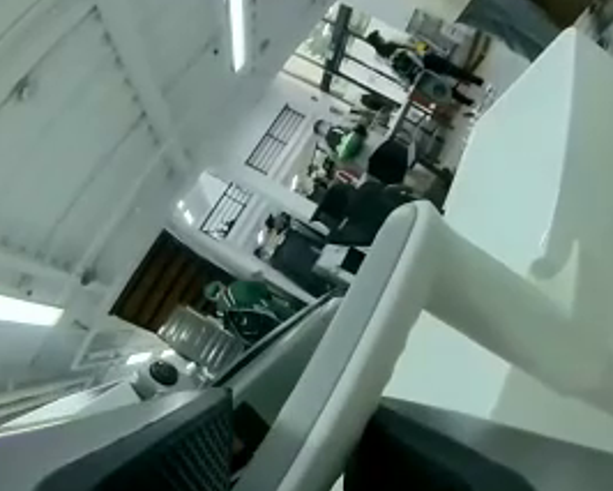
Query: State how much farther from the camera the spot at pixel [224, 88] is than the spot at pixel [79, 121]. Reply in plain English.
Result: It's 5.9 feet farther away.
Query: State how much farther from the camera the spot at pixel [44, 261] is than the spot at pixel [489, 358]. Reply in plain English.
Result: It's 6.3 feet farther away.
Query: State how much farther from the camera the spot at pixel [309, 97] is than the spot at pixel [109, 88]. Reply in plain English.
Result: It's 8.2 feet farther away.
